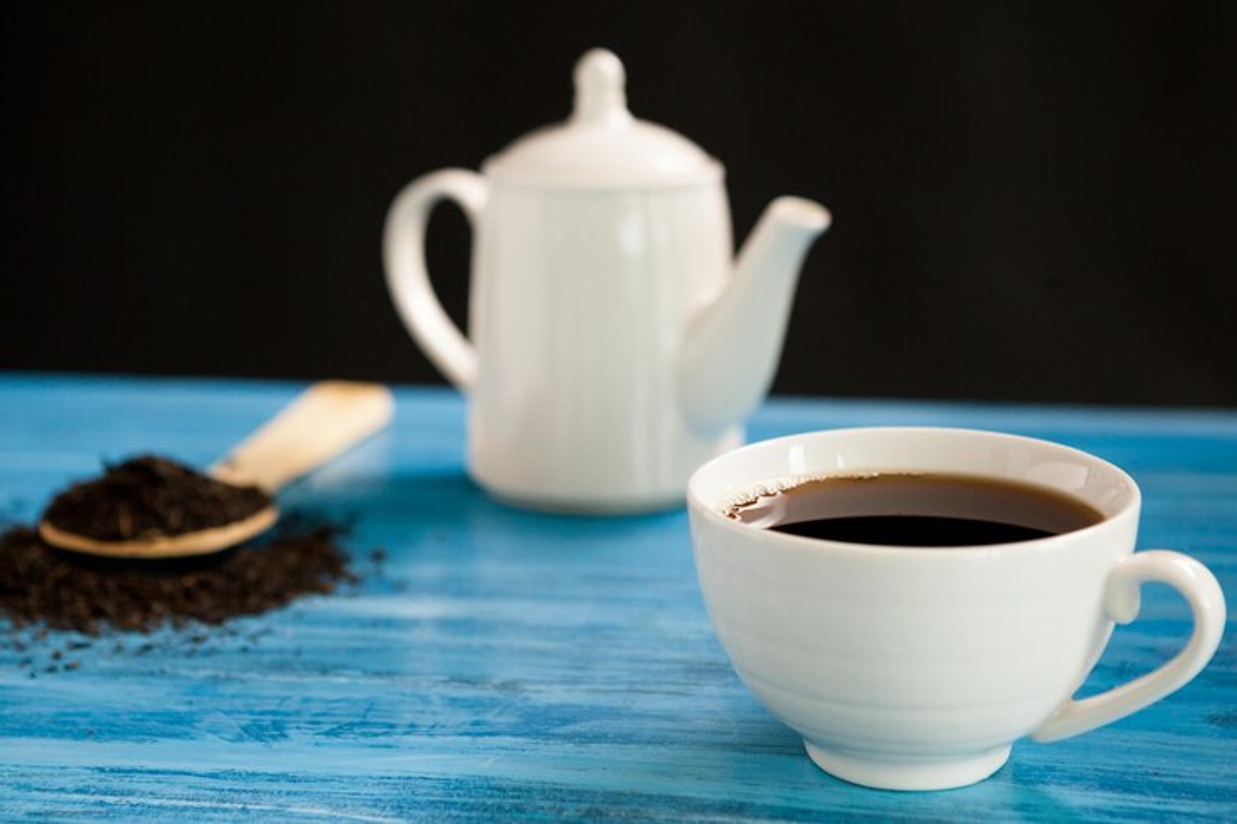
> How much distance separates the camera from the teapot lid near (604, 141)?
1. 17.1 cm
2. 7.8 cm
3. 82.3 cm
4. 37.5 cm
3.
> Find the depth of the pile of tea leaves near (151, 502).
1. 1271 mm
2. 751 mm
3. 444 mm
2.
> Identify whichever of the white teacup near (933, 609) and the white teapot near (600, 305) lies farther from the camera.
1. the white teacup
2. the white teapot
2.
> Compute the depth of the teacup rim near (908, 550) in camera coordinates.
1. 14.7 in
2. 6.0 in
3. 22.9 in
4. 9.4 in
3.
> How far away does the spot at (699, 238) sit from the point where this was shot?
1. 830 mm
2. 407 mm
1.
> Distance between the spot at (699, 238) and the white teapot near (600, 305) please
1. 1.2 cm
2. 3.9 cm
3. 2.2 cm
2.
